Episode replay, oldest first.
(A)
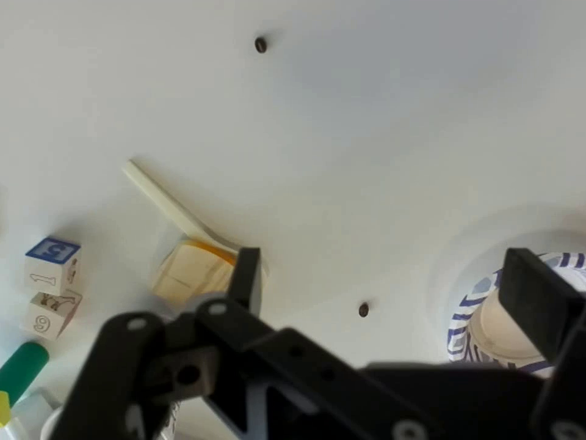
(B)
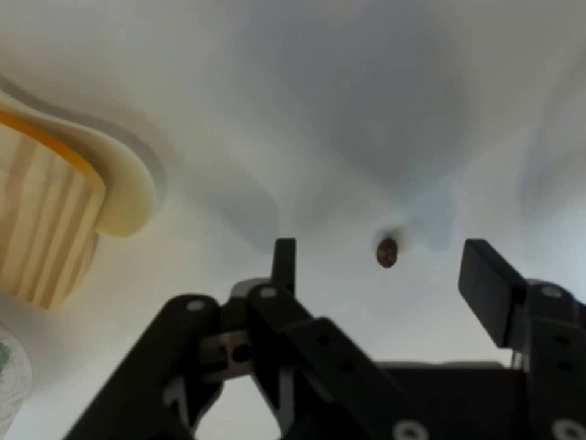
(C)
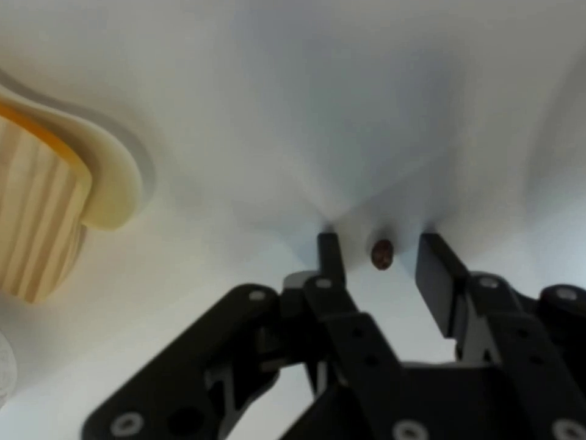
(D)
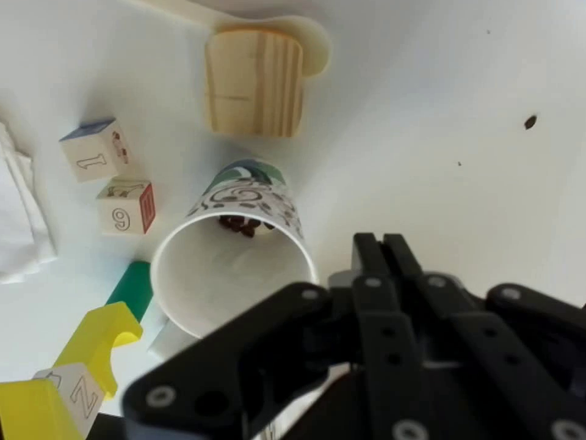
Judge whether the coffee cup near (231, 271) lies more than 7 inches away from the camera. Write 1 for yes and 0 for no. 1
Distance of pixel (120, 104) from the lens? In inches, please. The camera is 12.0 inches from pixel (120, 104).
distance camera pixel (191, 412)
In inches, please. The depth is 3.3 inches.
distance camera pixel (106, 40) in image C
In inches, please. Depth: 5.8 inches.
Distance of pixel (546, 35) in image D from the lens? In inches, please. Around 11.2 inches.
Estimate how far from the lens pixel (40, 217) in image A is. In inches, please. 14.1 inches from the camera.
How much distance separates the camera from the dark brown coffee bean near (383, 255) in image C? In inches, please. It's 6.6 inches away.
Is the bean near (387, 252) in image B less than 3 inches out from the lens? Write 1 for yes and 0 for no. 0
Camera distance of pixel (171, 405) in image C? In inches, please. It's 3.3 inches away.
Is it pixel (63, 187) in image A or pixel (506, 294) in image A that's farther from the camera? Pixel (63, 187) in image A is more distant.
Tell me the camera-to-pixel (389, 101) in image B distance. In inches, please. I'd say 6.2 inches.
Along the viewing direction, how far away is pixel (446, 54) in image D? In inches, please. It's 11.4 inches away.
